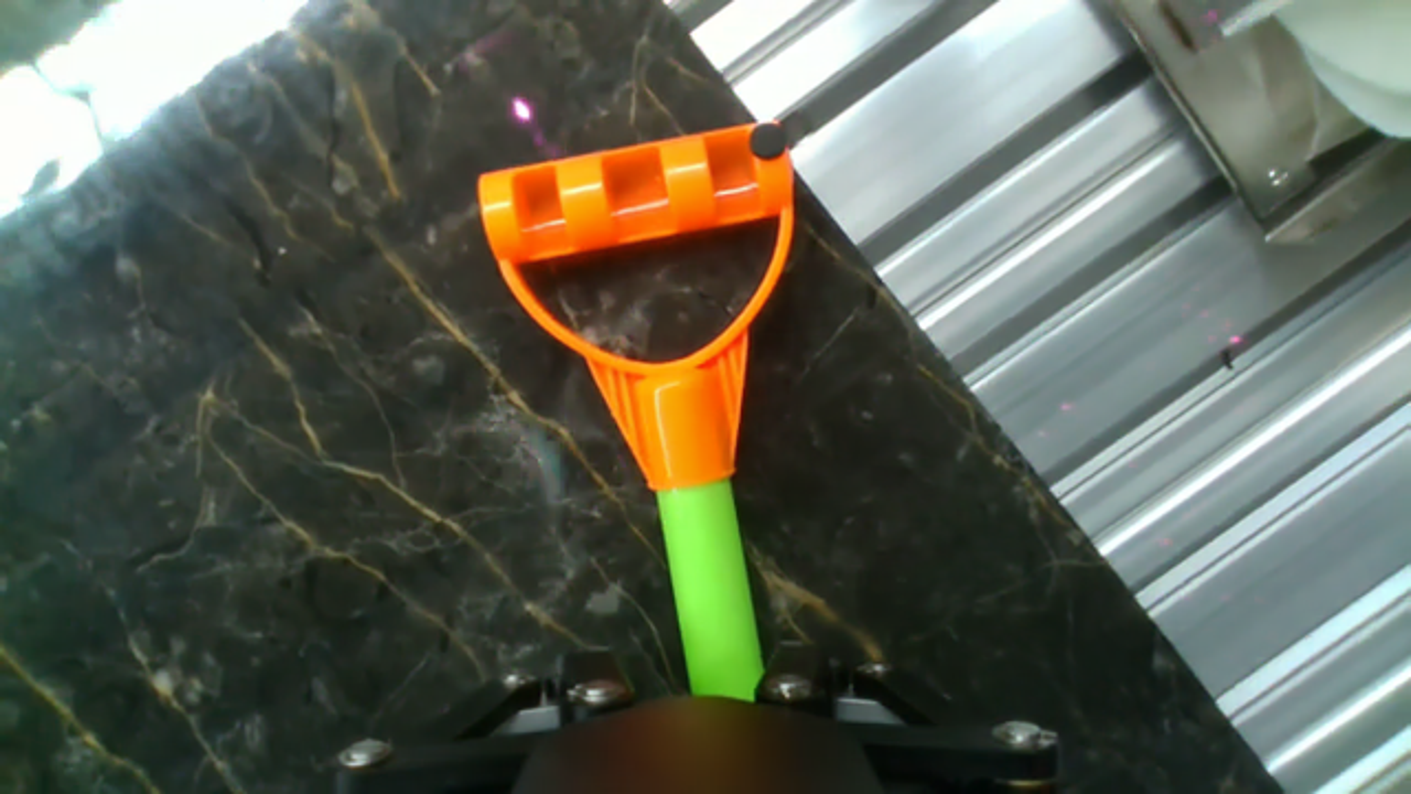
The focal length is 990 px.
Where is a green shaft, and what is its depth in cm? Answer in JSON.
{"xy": [713, 603], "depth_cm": 24.7}
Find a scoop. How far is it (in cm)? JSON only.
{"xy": [693, 184], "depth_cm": 24.5}
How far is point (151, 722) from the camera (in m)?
0.27
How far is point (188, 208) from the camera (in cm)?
26.1
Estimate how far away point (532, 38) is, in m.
0.26
